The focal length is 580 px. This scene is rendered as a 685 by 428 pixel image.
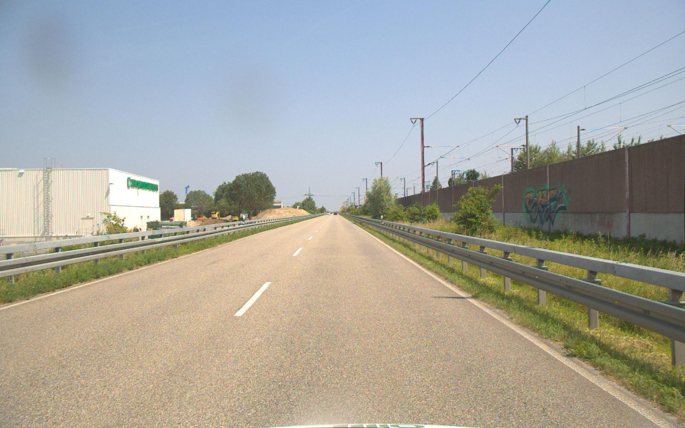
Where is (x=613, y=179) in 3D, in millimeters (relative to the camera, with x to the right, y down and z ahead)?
(9879, -1088, 21440)

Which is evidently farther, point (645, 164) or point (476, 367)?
point (645, 164)

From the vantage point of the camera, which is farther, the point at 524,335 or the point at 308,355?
the point at 524,335

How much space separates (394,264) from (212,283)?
664 centimetres

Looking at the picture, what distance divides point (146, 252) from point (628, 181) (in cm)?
1691

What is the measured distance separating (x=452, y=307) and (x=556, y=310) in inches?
66.1

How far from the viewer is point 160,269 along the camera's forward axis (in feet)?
51.4

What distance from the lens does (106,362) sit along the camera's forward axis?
5.94m

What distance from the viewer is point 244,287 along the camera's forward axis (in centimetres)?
1178

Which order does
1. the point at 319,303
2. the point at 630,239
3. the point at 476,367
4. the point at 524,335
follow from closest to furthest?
the point at 476,367, the point at 524,335, the point at 319,303, the point at 630,239

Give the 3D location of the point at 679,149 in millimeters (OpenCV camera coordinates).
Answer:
(9965, -1740, 17314)

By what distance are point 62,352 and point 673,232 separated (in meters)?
17.4

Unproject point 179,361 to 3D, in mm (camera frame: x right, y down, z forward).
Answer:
(-1739, 1479, 5938)

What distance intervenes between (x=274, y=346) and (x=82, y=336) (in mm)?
2521

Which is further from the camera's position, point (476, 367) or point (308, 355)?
point (308, 355)

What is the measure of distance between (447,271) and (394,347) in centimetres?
817

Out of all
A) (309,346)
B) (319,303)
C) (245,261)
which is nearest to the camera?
(309,346)

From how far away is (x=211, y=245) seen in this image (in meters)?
25.7

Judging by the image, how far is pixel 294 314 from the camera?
8752 millimetres

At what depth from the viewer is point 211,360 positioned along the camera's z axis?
596 cm

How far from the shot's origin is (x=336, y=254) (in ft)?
69.2

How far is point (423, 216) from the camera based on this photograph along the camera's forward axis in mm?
45379

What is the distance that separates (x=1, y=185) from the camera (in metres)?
65.9
